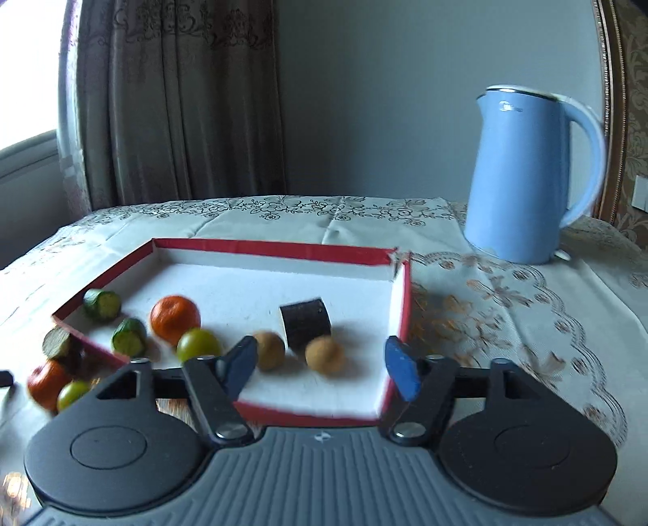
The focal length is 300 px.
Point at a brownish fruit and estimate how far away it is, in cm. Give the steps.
Pixel: (325, 355)
Edge pixels: (305, 355), (344, 355)
Size in pixels = 344 − 305 = 39 px
Real size ≈ 2.6 cm
Distance from the camera = focal length × real size / size in pixels = 300 × 2.6 / 39 = 20.0 cm
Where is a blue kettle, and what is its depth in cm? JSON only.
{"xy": [518, 212], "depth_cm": 31.7}
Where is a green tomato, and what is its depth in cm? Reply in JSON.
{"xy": [197, 342], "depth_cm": 19.3}
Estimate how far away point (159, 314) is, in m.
0.22
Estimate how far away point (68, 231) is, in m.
0.54
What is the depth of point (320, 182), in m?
1.24
